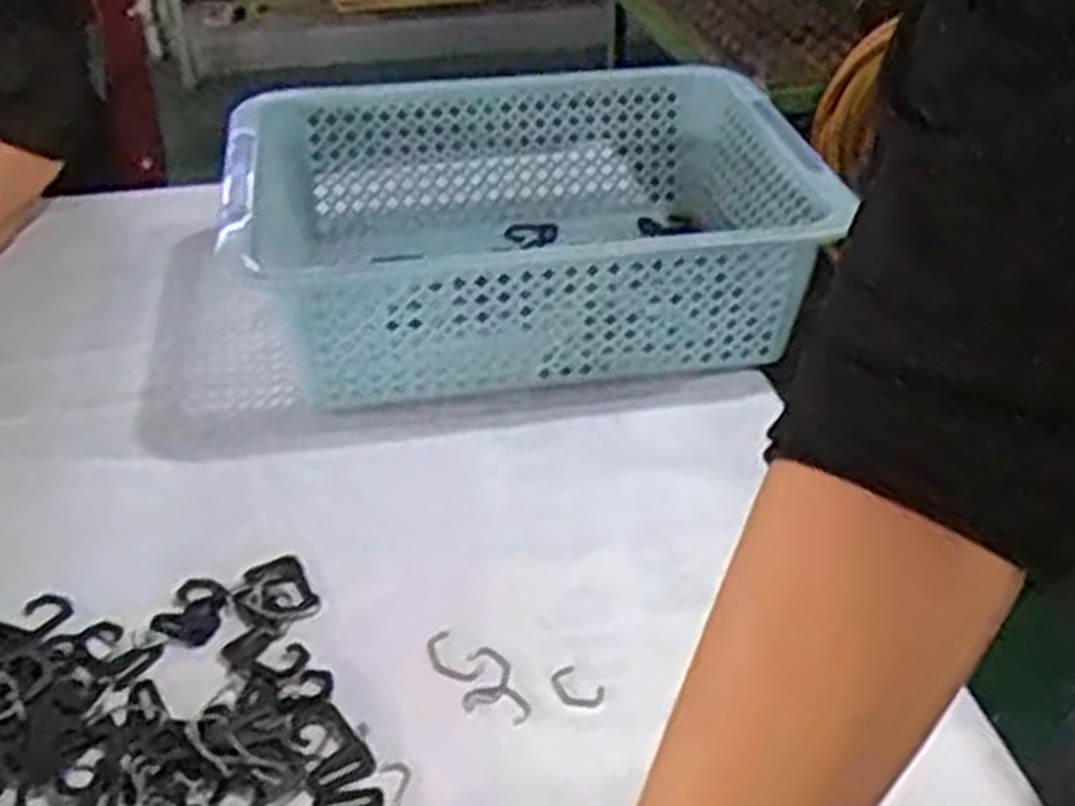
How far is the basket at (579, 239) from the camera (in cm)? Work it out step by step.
Edge pixels: (217, 243), (859, 206)
Physical size ~ 45.7 cm
Size in pixels = sqrt((859 - 217)**2 + (243 - 206)**2) = 643 px
Focal length ~ 1160 px
Depth = focal length * physical size / size in pixels = 1160 * 45.7 / 643 = 82.4 cm
